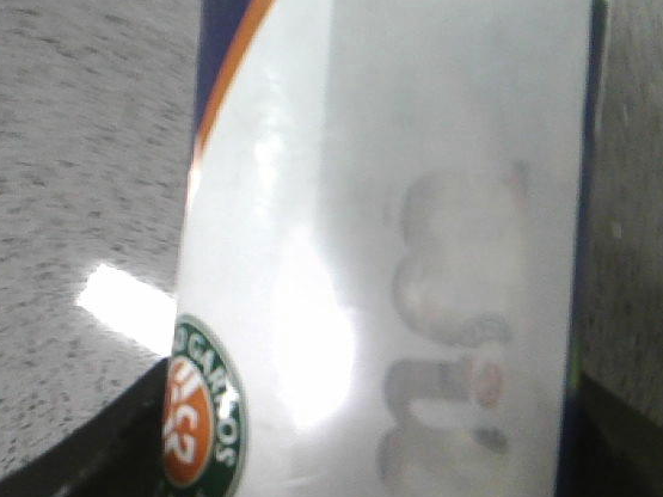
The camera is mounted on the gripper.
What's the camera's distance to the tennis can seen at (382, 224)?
About 7.7 centimeters
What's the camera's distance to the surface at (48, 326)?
About 23.3 centimeters
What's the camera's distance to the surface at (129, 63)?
About 23.3 centimeters
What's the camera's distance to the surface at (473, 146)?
About 7.9 centimeters
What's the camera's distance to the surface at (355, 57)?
About 7.6 centimeters
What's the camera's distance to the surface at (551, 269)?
About 8.5 centimeters
